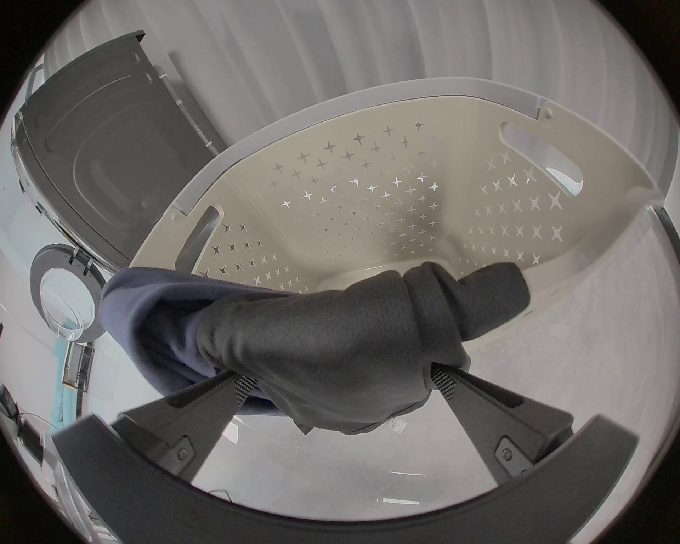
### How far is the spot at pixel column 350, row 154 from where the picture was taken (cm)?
About 23.0 cm from the camera.

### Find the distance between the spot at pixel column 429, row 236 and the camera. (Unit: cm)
35.8 cm, roughly.

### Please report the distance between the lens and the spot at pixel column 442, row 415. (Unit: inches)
That's 9.5 in.

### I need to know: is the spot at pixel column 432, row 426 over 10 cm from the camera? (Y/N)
Y

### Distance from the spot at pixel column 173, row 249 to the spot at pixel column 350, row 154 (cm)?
That's roughly 24.8 cm.

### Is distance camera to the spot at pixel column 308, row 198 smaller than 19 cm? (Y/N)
N

